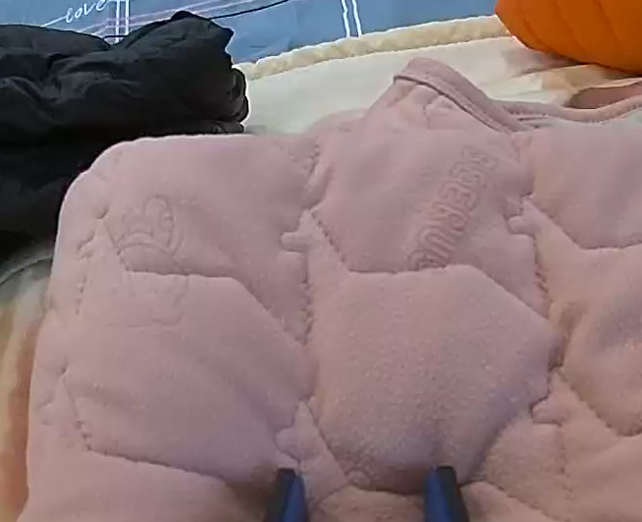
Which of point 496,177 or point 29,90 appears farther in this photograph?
point 29,90

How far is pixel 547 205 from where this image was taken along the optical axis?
0.145 meters

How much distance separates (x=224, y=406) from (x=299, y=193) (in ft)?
0.212

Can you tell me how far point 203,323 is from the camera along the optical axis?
12.8 cm

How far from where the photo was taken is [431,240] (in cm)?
13.7

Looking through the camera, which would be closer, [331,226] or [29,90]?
[331,226]

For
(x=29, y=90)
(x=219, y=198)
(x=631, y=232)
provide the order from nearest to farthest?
(x=631, y=232), (x=219, y=198), (x=29, y=90)

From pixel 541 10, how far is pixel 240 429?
1.391 feet

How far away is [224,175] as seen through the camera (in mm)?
161

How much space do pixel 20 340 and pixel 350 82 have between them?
0.364m

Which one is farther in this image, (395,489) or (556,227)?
(556,227)

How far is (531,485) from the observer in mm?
103

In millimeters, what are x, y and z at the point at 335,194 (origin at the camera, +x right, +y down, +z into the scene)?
(4, -17, 155)

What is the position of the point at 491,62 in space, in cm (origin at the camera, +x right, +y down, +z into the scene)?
(14.3, -17.4, 48.7)

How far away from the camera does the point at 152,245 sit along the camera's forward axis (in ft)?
0.479

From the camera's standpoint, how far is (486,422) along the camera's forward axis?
111 millimetres

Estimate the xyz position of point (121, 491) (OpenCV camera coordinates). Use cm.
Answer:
(-3.8, 4.2, 10.4)

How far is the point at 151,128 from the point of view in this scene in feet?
0.875

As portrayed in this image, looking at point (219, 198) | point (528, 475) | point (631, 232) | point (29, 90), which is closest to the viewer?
point (528, 475)

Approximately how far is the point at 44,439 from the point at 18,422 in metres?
0.074

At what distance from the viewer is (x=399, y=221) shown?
0.467ft

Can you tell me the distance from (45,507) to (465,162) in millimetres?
127
